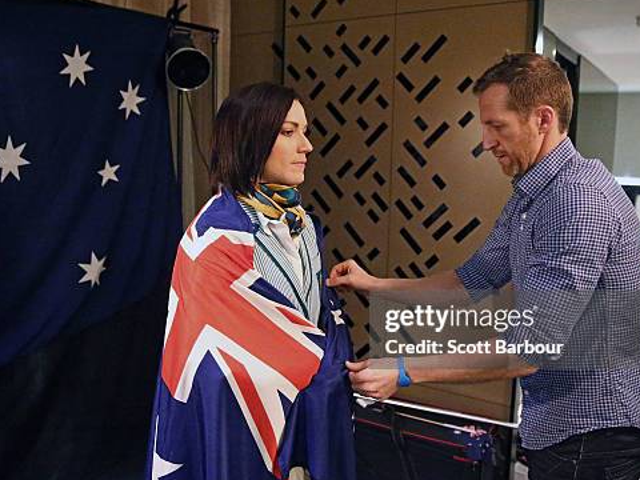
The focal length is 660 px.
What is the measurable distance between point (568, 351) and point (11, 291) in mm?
1876

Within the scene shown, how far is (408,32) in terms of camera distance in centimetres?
308

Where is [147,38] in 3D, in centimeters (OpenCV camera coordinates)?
(-72, -84, 274)

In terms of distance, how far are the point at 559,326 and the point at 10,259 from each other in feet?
6.11

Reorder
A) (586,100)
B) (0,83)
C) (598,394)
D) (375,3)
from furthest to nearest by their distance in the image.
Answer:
(375,3) → (586,100) → (0,83) → (598,394)

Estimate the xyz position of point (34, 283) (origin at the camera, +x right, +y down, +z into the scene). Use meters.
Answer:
(-1.06, 0.16, 2.42)

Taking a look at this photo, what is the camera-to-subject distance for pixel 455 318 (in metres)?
2.29

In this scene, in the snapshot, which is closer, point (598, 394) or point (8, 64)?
point (598, 394)

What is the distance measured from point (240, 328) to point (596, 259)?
783 millimetres

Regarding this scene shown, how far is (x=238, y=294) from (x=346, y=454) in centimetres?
48

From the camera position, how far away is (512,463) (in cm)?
299

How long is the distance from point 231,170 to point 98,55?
1.28m

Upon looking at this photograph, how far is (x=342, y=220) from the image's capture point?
11.1ft

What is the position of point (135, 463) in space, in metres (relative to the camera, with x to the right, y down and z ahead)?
(-0.83, 1.00, 2.95)

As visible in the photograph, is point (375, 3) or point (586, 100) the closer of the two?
point (586, 100)

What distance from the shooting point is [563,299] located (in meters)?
1.40

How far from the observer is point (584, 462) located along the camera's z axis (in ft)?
4.88

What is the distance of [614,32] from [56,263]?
2350mm

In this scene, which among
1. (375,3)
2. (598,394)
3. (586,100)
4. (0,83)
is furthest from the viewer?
(375,3)

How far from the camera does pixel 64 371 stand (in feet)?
8.69

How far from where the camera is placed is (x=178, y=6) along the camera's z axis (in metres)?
3.07

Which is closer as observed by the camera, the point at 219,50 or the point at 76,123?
the point at 76,123

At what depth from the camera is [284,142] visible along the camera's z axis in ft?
5.27
